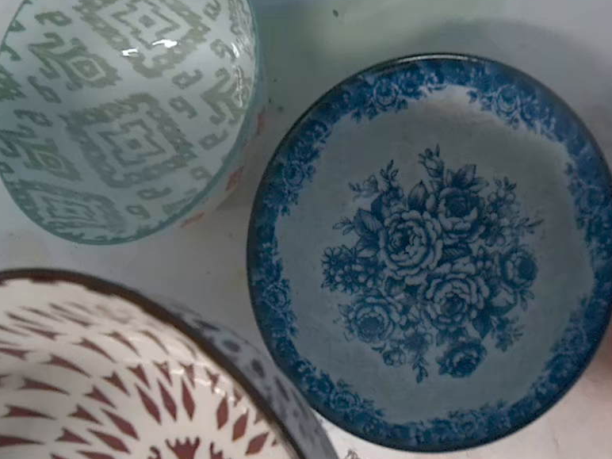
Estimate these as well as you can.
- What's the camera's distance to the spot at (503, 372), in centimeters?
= 17.4
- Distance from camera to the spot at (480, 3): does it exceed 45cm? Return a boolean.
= false
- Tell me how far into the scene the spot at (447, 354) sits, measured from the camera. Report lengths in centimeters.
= 19.4
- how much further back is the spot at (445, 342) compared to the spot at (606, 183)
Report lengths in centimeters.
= 4.6
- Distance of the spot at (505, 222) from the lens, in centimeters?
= 19.7
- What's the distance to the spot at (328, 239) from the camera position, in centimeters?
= 20.7
